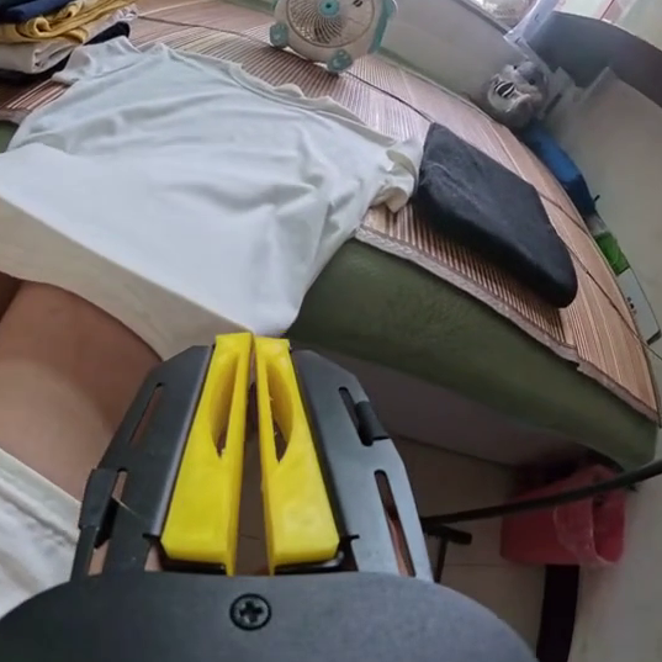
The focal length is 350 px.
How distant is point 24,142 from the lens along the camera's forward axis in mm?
287

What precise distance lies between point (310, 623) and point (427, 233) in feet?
1.718

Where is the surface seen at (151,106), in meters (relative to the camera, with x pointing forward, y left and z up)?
(0.413, 0.254, 0.347)

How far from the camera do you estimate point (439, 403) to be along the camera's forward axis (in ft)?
2.621

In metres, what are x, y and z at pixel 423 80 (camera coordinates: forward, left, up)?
(1.348, -0.469, 1.130)

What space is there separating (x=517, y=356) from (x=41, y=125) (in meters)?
0.772

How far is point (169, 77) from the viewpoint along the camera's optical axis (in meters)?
0.482

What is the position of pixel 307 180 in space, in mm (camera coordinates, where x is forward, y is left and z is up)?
(453, 27, 206)

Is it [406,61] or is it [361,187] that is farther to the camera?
[406,61]

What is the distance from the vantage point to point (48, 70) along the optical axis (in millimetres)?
358

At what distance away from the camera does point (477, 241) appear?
1.700 feet

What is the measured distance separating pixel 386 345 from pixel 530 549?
0.944 m

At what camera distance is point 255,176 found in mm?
417

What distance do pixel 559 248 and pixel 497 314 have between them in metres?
0.282

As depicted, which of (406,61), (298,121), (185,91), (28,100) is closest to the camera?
(28,100)

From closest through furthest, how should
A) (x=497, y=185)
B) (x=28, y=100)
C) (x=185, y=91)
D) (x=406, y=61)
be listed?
(x=28, y=100)
(x=185, y=91)
(x=497, y=185)
(x=406, y=61)

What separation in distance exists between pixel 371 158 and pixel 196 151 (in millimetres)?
299

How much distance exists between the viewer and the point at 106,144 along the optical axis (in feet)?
1.137

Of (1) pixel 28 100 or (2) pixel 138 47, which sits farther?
(2) pixel 138 47

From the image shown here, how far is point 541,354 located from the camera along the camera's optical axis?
0.528 m

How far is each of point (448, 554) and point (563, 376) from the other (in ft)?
2.063

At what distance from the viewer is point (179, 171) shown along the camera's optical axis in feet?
1.152

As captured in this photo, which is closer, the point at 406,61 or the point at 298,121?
the point at 298,121
